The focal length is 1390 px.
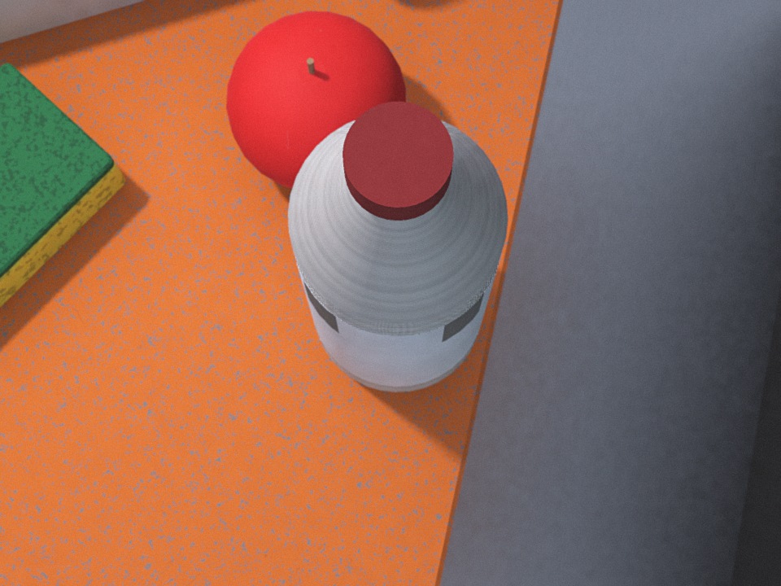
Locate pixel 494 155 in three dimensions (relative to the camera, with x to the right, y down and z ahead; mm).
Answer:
(44, -58, 583)

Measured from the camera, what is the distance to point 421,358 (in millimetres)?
491

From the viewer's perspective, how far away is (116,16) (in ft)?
1.962

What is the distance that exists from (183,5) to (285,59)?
97 mm

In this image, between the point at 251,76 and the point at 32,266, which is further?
the point at 32,266

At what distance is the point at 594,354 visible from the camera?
149.7 cm

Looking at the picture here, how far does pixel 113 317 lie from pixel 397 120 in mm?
232

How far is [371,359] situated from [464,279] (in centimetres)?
8.4

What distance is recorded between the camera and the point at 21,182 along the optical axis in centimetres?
55.0

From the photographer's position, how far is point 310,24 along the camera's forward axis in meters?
0.532

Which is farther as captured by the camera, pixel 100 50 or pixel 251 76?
pixel 100 50

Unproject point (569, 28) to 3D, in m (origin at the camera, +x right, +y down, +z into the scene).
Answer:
(0.203, -0.302, 1.580)

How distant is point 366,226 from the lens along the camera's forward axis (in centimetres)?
39.7

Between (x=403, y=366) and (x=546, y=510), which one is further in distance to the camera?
(x=546, y=510)

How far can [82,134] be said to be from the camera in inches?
21.83

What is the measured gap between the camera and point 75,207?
0.556 m

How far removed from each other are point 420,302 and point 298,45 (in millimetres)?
150

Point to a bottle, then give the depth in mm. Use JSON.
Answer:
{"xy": [398, 244], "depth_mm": 399}
